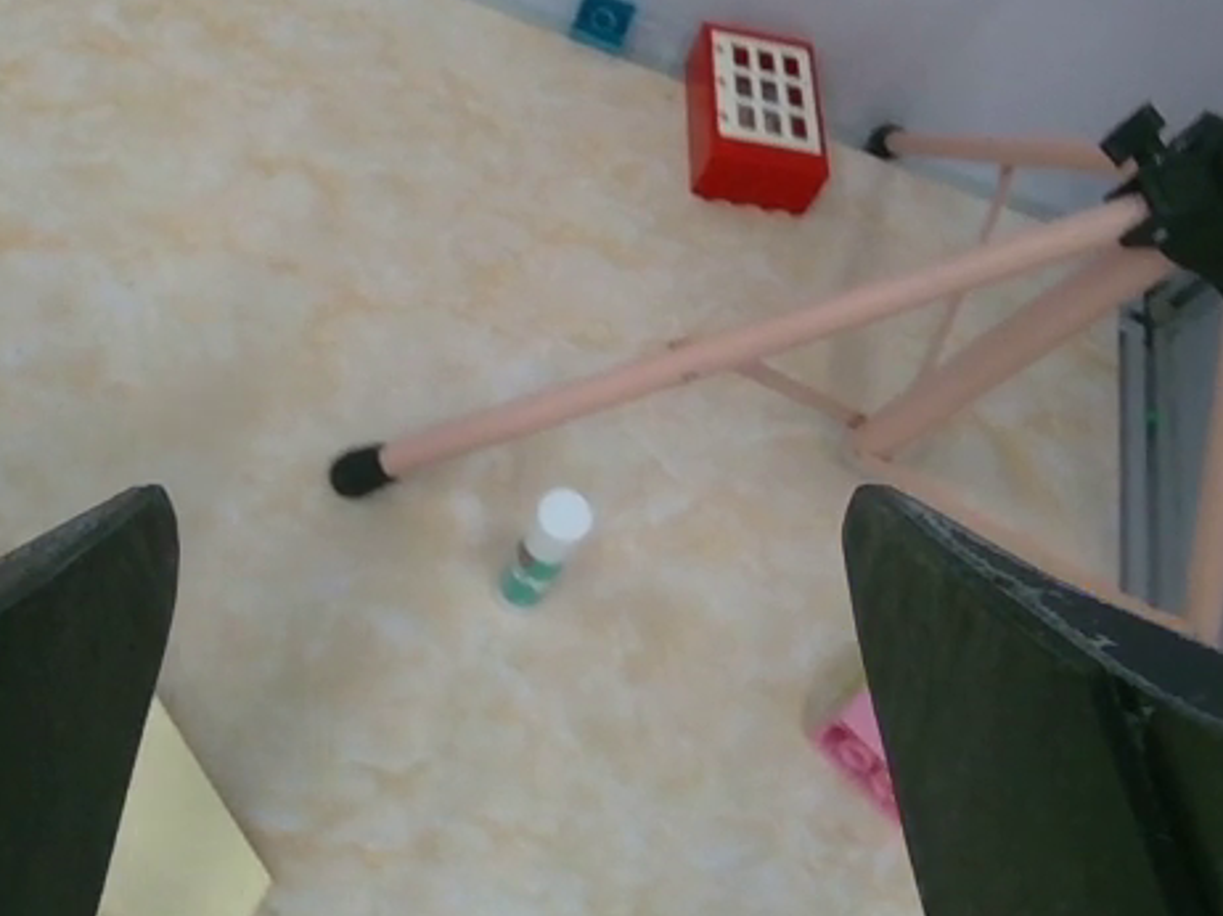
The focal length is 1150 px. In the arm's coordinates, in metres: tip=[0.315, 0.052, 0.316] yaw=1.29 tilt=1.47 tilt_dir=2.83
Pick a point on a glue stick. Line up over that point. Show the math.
Glue stick: at (559, 517)
Going straight down, the gripper lands at: (330, 894)
Gap right in the image ≈ 0.062 m
Gap up in the image ≈ 0.109 m
Image right, in the arm's axes = (cos(yaw), sin(yaw)) = (cos(1.29), sin(1.29)) = (0.277, 0.961)
Image up, in the arm's axes = (-sin(yaw), cos(yaw)) = (-0.961, 0.277)
Move = gap right · image right + gap up · image up = 0.062 · (0.277, 0.961) + 0.109 · (-0.961, 0.277) = (-0.088, 0.090) m
Target = tip + move = (0.315, 0.052) + (-0.088, 0.090) = (0.227, 0.142) m
Distance to move = √((-0.088)² + 0.090²) = 0.126 m
Already lined up (within 0.02 m)? 0.126 ≥ 0.02, so no
